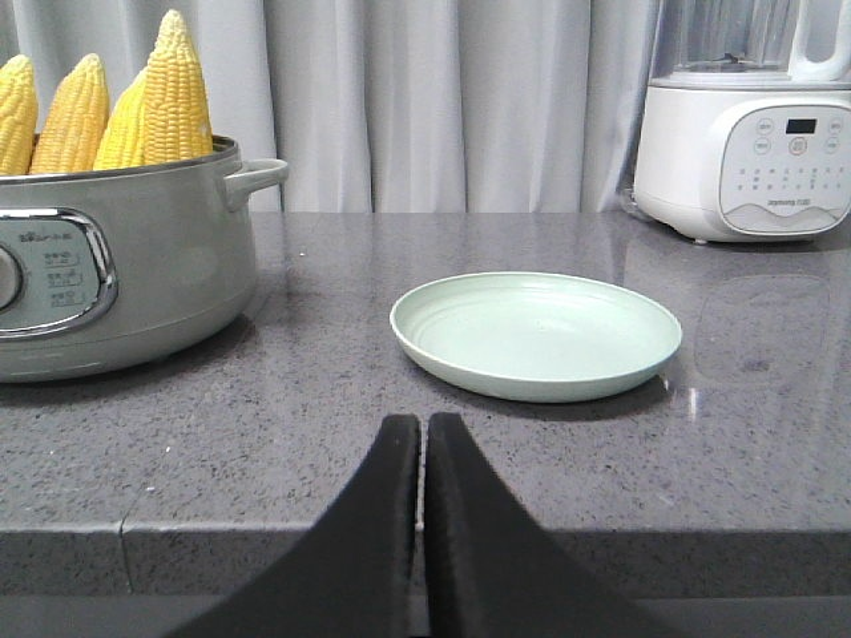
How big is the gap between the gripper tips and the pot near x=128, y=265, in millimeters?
roughly 328 mm

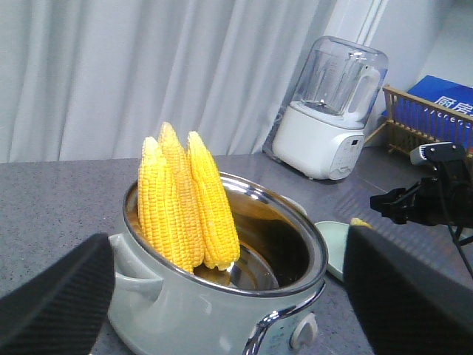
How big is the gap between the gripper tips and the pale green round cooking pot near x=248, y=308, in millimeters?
roughly 217 mm

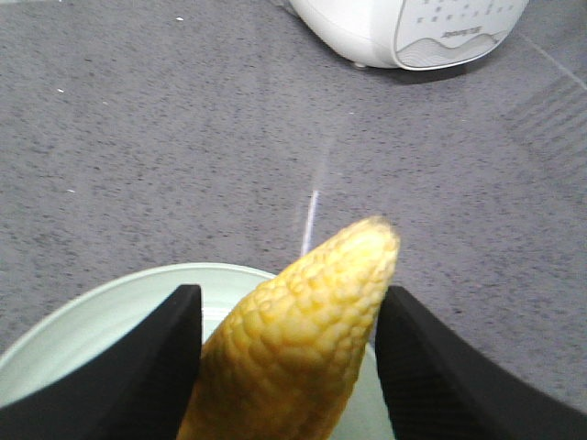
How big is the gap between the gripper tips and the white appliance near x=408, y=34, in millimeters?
roughly 334 mm

